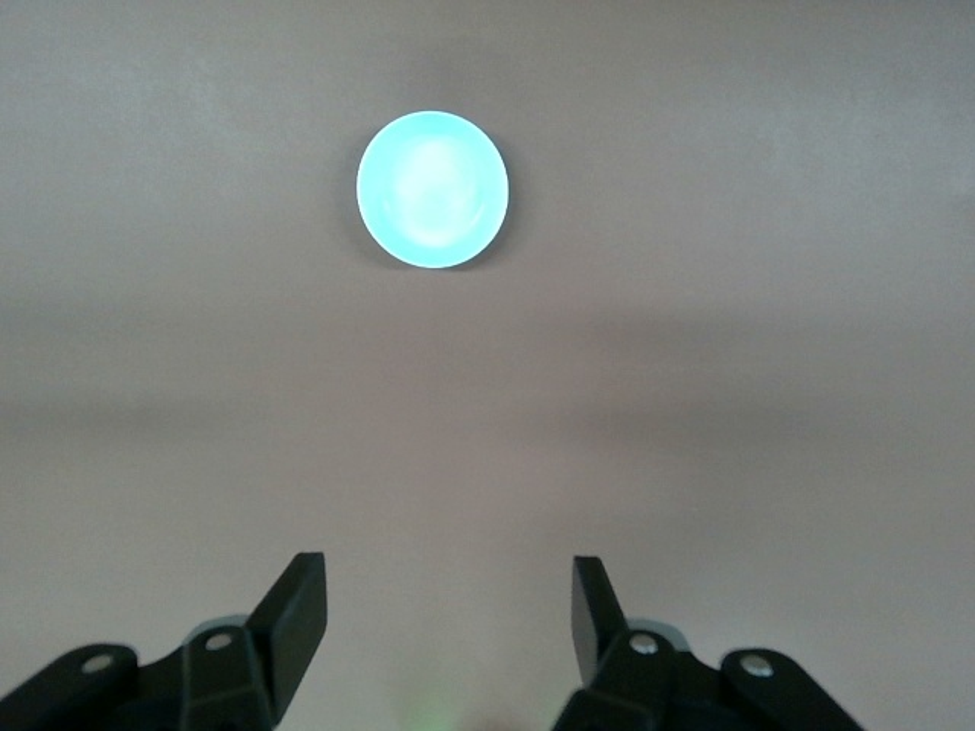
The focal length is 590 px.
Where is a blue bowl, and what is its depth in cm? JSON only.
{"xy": [434, 189], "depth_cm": 50.4}
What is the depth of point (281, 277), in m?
0.523
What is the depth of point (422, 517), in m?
0.596
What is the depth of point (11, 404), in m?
0.541
